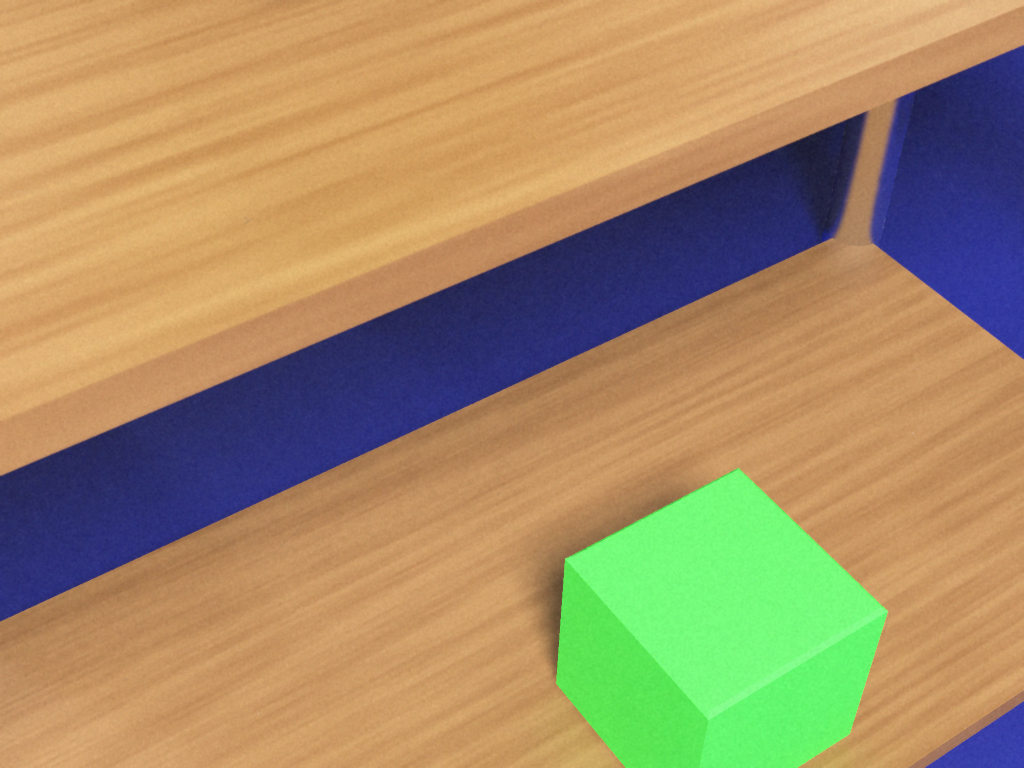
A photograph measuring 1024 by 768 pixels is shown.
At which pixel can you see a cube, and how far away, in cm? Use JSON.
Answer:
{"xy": [715, 635], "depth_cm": 32.3}

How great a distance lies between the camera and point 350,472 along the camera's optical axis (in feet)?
1.373

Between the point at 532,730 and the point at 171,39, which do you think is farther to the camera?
the point at 532,730

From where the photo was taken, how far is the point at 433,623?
383 mm

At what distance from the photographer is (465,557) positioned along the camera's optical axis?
1.307 ft

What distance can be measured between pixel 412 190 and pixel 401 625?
232mm

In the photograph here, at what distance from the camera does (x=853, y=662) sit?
0.336 metres

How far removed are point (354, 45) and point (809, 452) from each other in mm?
269

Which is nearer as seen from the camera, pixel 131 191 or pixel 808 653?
pixel 131 191

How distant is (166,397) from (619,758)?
9.01 inches

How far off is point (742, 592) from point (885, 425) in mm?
123

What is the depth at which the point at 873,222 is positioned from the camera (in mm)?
485

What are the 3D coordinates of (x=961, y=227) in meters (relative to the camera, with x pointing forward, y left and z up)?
(0.509, -0.146, 0.051)

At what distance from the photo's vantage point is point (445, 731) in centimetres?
36.2

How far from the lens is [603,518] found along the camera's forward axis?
0.409 meters

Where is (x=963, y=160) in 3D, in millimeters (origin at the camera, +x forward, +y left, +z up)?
(536, -155, 77)

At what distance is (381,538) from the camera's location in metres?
0.402

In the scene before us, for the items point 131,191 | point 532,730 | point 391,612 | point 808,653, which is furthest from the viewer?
point 391,612
